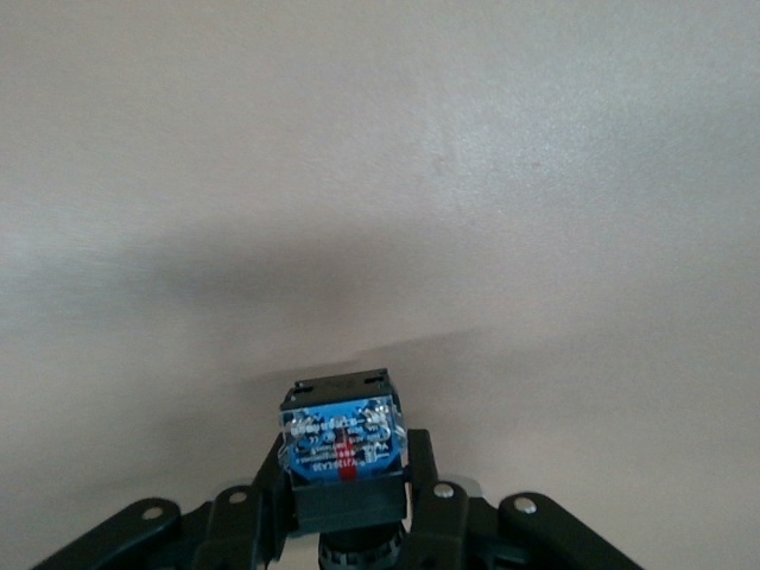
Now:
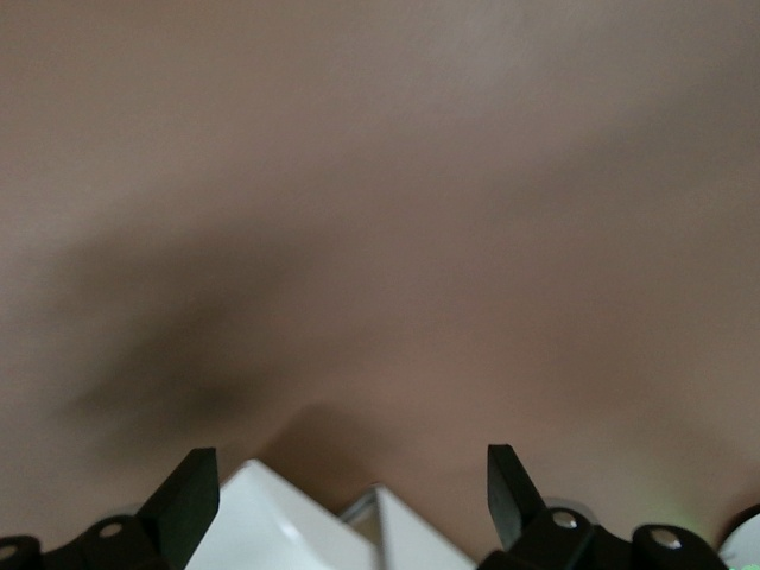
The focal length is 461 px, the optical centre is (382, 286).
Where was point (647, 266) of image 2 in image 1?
out of view
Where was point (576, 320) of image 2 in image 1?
out of view
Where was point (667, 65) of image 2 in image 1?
[737, 332]
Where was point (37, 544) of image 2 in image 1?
on the gripper
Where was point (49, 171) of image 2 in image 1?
out of view
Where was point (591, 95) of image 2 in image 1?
[558, 358]
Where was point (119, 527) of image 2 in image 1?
on the gripper
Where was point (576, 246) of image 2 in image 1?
out of view
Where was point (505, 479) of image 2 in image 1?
on the gripper
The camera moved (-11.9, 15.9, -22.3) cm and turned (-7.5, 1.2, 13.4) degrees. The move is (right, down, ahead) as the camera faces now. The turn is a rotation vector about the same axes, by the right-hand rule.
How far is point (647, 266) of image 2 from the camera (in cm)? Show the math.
Same point in image 1: out of view, so can't triangulate
Estimated depth ≈ 45.9 cm
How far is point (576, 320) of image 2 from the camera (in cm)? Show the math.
Same point in image 1: out of view, so can't triangulate
Estimated depth ≈ 46.7 cm
